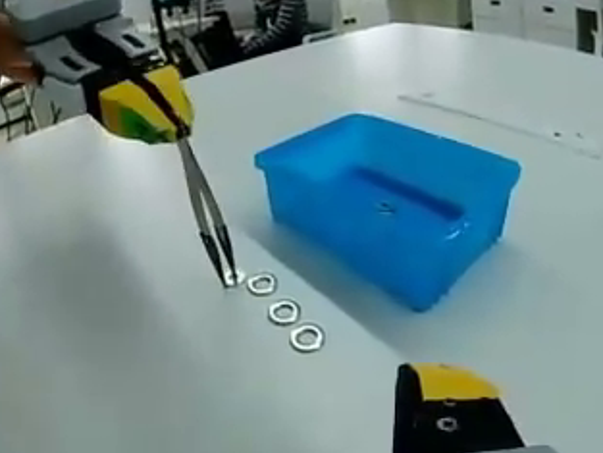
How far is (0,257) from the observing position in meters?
0.297

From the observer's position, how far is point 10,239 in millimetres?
320

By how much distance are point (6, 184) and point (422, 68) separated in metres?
0.690

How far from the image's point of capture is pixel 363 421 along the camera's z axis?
17.7 cm

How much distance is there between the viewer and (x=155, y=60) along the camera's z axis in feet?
0.708

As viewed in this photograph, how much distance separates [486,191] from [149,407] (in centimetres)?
25.8

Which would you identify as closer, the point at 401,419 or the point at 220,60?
the point at 401,419

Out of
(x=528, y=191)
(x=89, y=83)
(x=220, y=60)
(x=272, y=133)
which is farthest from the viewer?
(x=220, y=60)

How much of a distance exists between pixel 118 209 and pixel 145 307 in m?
0.149

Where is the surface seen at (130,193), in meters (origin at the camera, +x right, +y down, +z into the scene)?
(-0.171, -0.032, 0.381)

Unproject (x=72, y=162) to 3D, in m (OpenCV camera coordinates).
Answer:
(-0.299, -0.082, 0.469)

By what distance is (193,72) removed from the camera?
2.251 meters

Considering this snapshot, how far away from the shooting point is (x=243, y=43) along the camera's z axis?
2.249m

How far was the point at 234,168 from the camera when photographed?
1.327 feet

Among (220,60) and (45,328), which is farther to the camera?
(220,60)

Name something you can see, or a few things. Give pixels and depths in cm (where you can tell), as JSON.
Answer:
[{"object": "washers", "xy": [282, 311], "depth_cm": 24.1}, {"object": "tweezers", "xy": [209, 220]}]

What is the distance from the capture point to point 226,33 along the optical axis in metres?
2.328

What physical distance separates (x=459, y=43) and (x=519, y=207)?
0.679 meters
